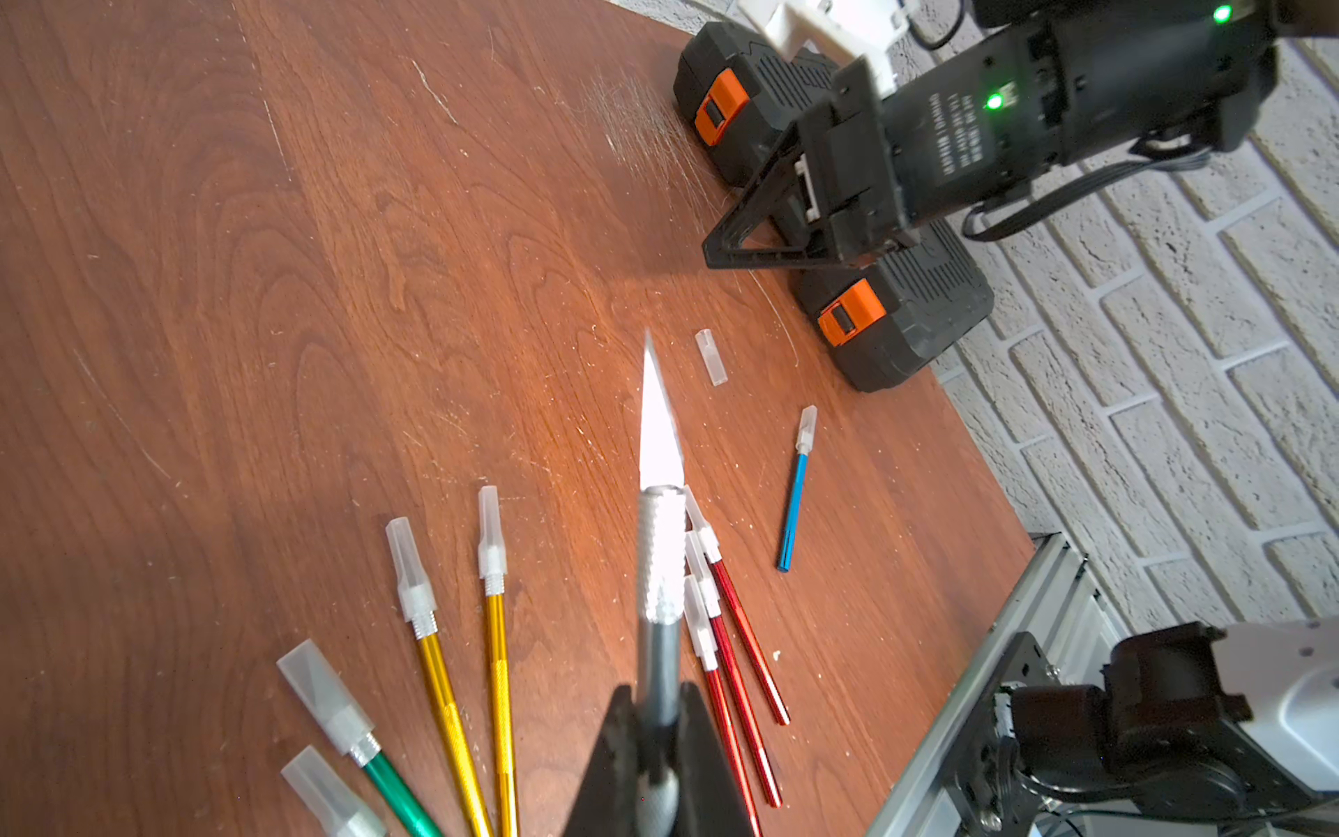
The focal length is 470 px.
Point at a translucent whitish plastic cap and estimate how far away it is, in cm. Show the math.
Pixel: (323, 692)
Edges: (292, 650), (358, 741)
Size in pixels = sqrt((358 - 292)**2 + (741 - 650)**2) = 112 px
Actual size ~ 4.0 cm
Depth = focal length * actual size / size in pixels = 470 * 4.0 / 112 = 16.8 cm
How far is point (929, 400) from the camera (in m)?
0.54
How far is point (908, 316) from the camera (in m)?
0.40
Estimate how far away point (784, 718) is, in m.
0.27
